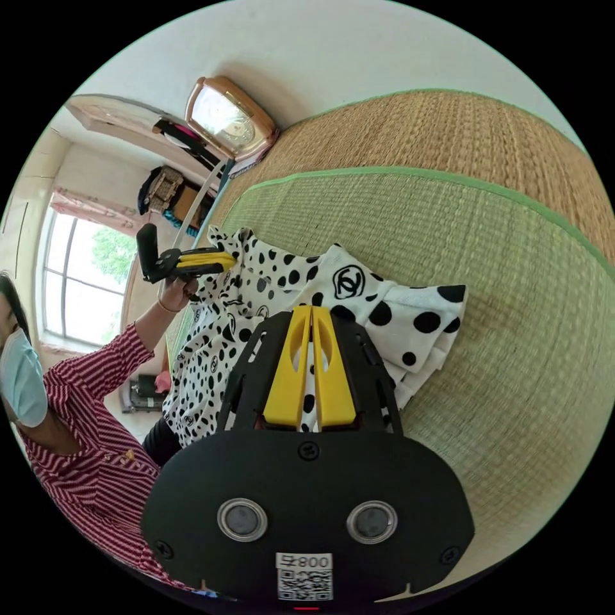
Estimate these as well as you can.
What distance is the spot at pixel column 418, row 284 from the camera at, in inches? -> 5.5 inches.
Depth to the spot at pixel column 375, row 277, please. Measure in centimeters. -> 15.1 centimeters.
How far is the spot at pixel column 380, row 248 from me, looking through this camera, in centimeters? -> 16.9 centimeters.
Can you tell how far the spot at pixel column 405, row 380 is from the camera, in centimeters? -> 13.1 centimeters.
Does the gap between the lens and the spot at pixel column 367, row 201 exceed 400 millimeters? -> No.
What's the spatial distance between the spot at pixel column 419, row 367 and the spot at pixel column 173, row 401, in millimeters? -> 673 millimeters.
